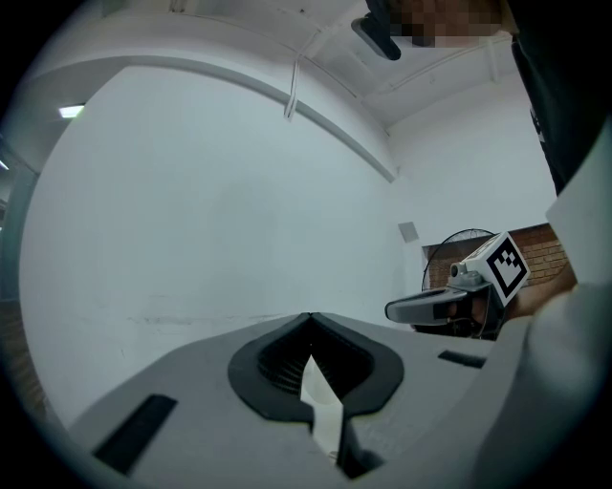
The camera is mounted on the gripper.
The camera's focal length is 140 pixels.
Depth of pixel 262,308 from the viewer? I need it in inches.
17.3 inches
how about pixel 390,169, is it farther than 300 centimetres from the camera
no
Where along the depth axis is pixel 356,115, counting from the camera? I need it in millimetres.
1121 millimetres
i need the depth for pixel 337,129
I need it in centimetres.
85.9 centimetres
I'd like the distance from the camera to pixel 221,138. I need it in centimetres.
43.6 centimetres
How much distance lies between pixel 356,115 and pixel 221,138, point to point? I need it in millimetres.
1379 millimetres
